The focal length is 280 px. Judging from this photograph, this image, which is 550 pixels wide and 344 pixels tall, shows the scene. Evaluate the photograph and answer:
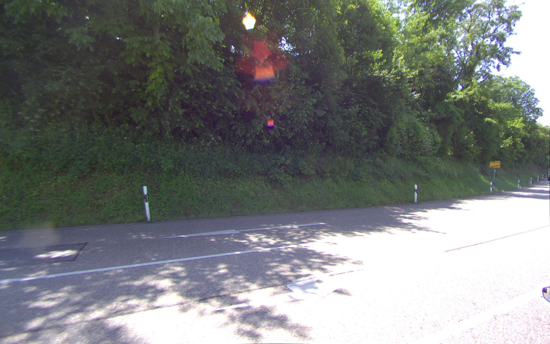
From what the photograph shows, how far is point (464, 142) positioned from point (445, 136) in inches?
81.8

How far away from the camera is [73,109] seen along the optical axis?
1059 cm

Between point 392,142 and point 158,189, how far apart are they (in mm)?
17360

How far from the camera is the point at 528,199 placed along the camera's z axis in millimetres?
17537

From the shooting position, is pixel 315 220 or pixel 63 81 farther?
pixel 63 81

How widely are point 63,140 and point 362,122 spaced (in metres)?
14.6

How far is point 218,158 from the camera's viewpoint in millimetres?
12268

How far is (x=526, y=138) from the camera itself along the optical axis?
59.9m

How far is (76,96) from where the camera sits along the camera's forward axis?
40.3ft

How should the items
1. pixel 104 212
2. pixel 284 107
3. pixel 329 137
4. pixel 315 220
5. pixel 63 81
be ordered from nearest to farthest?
1. pixel 315 220
2. pixel 104 212
3. pixel 63 81
4. pixel 284 107
5. pixel 329 137

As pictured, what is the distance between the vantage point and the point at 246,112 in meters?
14.6

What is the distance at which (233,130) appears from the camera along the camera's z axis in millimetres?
14319

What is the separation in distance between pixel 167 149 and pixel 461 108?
3100 cm

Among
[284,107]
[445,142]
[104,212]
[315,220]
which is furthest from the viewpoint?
[445,142]

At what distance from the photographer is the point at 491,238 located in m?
6.56

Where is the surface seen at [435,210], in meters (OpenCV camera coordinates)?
(6.39, 1.42, 11.39)

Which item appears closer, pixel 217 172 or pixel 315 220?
pixel 315 220

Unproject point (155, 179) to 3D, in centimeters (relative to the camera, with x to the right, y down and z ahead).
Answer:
(-457, 19, 1057)

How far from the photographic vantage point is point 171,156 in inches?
443

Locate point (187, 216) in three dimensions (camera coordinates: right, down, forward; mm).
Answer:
(-2731, 1229, 8593)

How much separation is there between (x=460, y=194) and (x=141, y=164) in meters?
20.2

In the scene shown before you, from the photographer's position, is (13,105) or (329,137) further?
(329,137)

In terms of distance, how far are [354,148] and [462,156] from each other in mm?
19713
